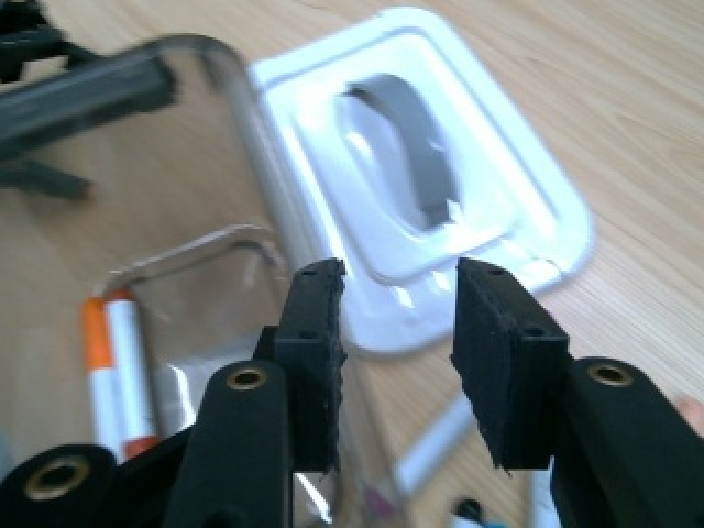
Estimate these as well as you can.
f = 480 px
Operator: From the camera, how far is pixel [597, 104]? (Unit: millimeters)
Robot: 321
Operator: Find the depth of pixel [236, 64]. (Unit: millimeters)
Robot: 195
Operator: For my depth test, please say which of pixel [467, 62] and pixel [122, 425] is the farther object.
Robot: pixel [467, 62]
